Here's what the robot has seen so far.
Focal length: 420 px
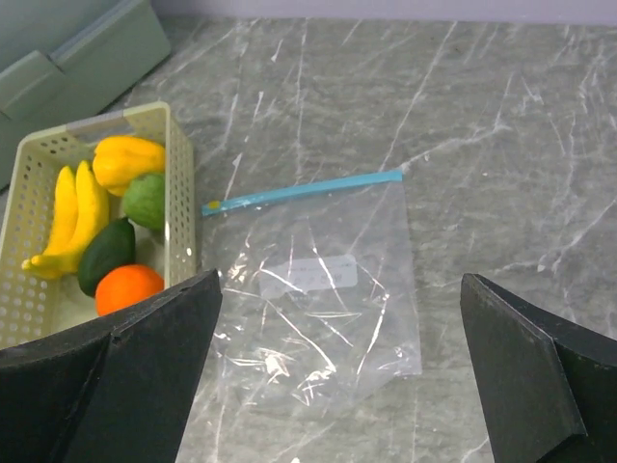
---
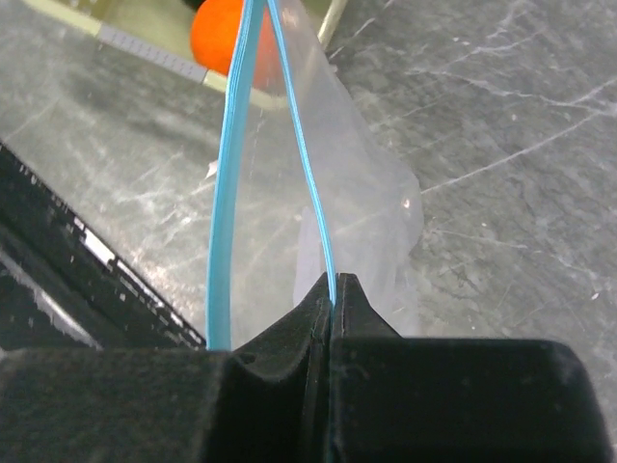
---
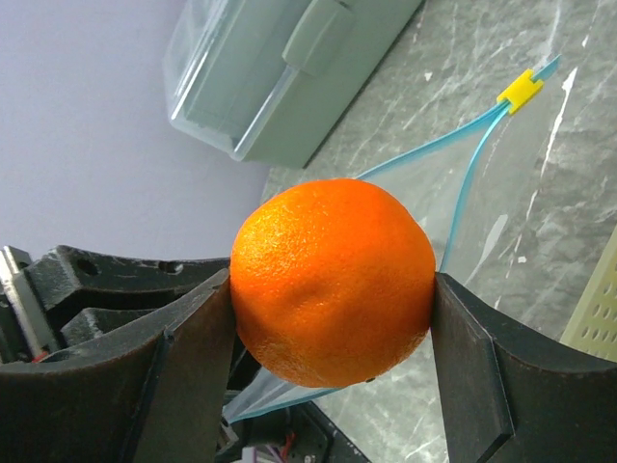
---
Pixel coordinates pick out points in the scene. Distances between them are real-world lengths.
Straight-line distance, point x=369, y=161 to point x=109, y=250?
about 0.451 m
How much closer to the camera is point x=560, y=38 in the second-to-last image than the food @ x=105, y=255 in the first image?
0.136 m
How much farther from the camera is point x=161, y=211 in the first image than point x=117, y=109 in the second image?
0.140 m
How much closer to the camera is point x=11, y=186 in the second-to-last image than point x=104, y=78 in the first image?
0.274 m
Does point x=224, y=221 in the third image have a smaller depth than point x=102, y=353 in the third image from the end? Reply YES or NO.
NO
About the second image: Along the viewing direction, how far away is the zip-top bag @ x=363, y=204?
about 0.375 m
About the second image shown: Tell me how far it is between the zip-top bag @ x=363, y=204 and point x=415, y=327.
about 0.122 m
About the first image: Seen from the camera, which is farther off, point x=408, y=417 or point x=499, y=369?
point x=408, y=417
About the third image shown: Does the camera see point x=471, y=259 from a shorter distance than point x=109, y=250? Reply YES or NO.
YES
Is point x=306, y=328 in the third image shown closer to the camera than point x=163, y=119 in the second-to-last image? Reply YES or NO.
YES
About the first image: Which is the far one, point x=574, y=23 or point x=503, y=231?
point x=574, y=23
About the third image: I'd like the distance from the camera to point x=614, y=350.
about 0.263 m
